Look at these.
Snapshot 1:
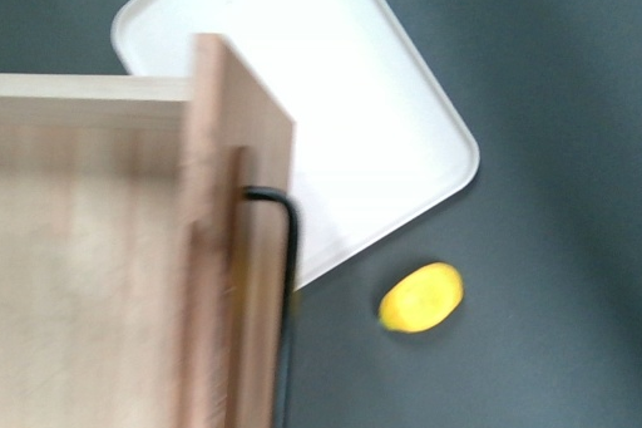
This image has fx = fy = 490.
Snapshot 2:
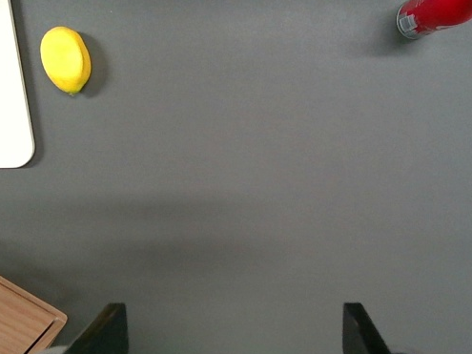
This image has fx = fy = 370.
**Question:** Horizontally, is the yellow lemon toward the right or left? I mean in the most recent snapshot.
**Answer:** left

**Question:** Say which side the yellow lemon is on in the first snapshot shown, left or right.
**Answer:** right

